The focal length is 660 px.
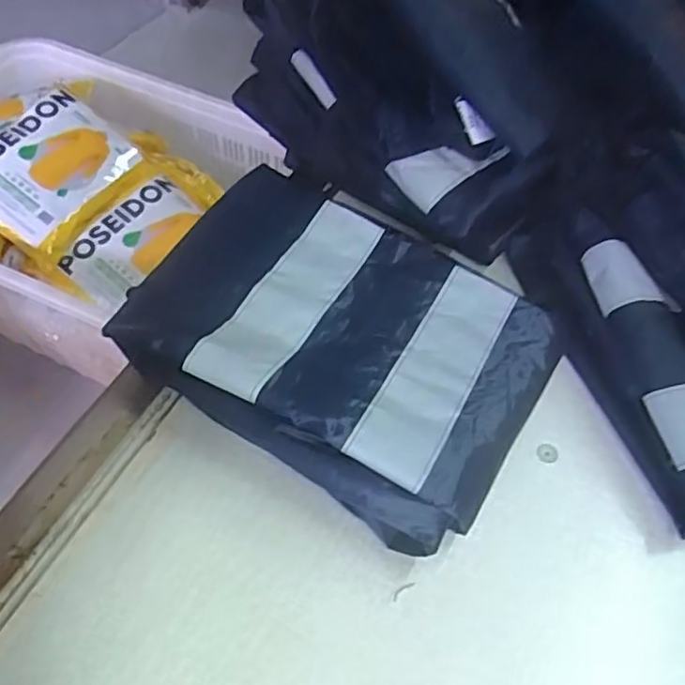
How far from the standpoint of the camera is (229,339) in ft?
1.365

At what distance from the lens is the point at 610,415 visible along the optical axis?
46.3cm

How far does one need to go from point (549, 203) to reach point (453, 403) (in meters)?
0.205

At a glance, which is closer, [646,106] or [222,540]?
[222,540]

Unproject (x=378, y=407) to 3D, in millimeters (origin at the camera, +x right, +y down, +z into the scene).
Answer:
(22, 40, 401)

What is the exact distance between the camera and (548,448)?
450 mm

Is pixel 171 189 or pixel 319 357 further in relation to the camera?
pixel 171 189

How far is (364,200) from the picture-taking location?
0.558m

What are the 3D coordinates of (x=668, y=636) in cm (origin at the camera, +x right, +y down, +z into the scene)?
(18.6, 16.7, 37.4)

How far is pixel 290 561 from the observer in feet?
1.278

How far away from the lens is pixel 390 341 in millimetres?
435

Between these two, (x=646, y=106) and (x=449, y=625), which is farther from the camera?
(x=646, y=106)

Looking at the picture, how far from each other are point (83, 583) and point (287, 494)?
127 millimetres

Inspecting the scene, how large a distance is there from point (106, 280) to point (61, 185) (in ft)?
0.643

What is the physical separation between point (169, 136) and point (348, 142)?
104.6 centimetres

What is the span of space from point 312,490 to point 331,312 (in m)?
0.119

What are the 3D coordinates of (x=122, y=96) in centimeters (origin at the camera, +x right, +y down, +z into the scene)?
(-47.0, -52.7, 140.5)

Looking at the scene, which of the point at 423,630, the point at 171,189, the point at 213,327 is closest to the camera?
the point at 423,630

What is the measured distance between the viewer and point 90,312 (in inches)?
40.85

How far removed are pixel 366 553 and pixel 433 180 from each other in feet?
0.876

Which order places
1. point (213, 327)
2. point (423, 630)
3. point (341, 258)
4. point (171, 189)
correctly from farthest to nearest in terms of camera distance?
point (171, 189), point (341, 258), point (213, 327), point (423, 630)

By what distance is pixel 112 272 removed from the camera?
3.881 feet

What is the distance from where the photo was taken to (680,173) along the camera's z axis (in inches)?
18.05
